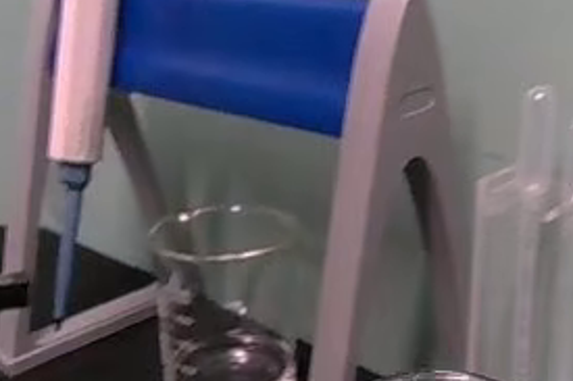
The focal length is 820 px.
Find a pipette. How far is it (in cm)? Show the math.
Position in the image: (90, 5)
Endpoints: (51, 123), (103, 129)
Apparent size = sqrt((103 - 51)^2 + (129 - 123)^2) = 52 px
Real size: about 2.9 cm
Depth = focal length * real size / apparent size = 820 * 2.9 / 52 = 45.7 cm
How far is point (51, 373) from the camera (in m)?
0.563
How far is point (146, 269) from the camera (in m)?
0.729
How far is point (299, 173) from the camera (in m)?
0.580
